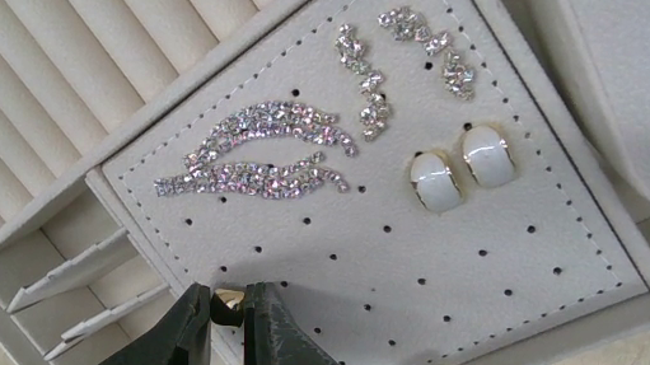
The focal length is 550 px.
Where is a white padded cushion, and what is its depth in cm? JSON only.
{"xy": [532, 220], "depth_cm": 12.3}
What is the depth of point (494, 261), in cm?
12.9
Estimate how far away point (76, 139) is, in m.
0.160
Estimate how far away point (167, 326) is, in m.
0.108
